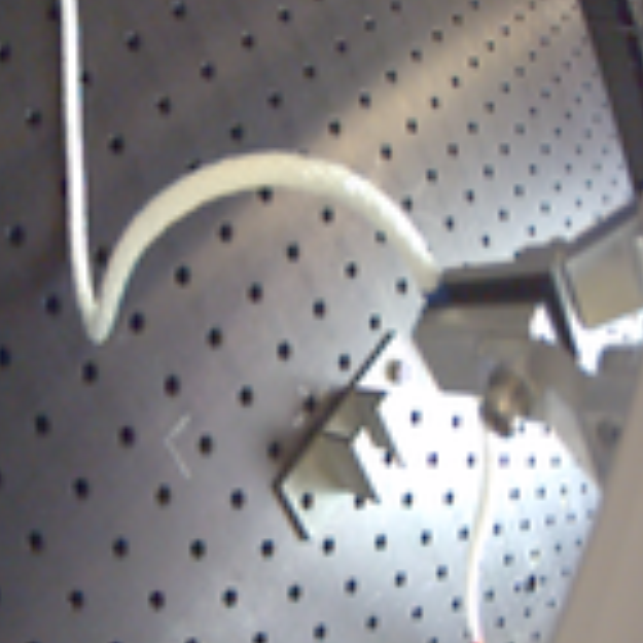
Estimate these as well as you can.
Query: How far off is the surface at column 378, row 563 from the surface at column 455, row 594 (inches)?
Result: About 3 in.
Query: What is the distance between the camera and the surface at column 300, row 496 (inches)?
Result: I'd estimate 10 in.
Query: Tell me how far into the scene the surface at column 455, row 594 sits, measured from the camera. (Unit: inches)
Result: It's about 12 in away.
Query: How far is the surface at column 398, row 105 from me, looking through this camera (inches)?
Result: It's about 11 in away.
Query: how far away is the surface at column 378, row 563 from the camera in this shot
(Unit: inches)
Result: Estimated at 11 in.
Query: I'm trying to figure out if the surface at column 23, row 23 or the surface at column 187, row 455 is closer to the camera. Which?
Result: I'd say the surface at column 23, row 23.
Query: Please determine how far apart the surface at column 300, row 496 and the surface at column 316, row 367 are. (Unit: inches)
Result: I'd say 2 in.
